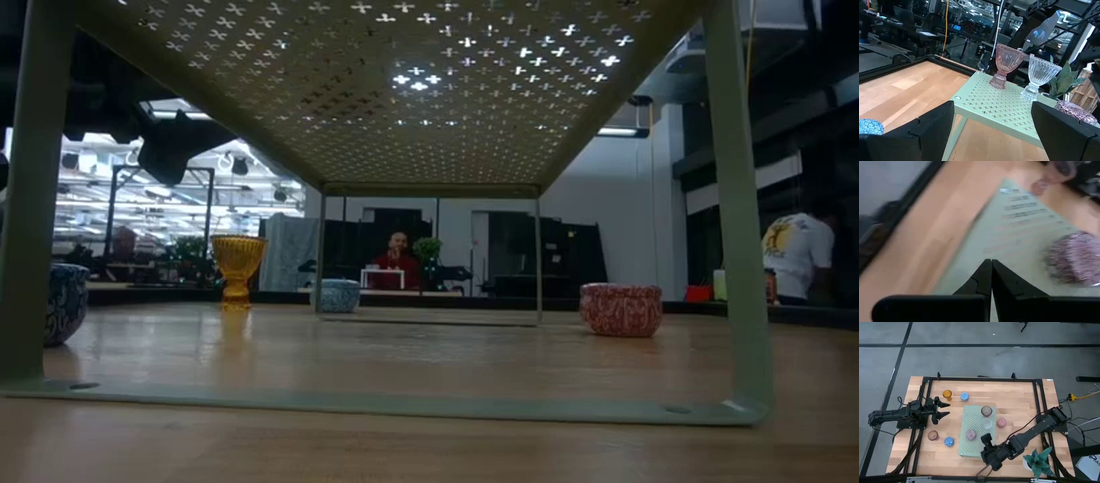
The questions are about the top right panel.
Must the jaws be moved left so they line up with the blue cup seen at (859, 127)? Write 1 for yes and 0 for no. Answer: 1
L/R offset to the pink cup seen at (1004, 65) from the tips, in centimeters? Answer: 4.2 cm to the right
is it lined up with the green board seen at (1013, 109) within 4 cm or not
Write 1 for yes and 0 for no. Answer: 0
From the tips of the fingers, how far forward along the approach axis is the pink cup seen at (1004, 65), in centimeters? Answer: 19.8 cm
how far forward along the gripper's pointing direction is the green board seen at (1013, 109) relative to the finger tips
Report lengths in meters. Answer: 0.124 m
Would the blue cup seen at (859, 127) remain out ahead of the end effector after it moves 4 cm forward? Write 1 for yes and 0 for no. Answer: 1
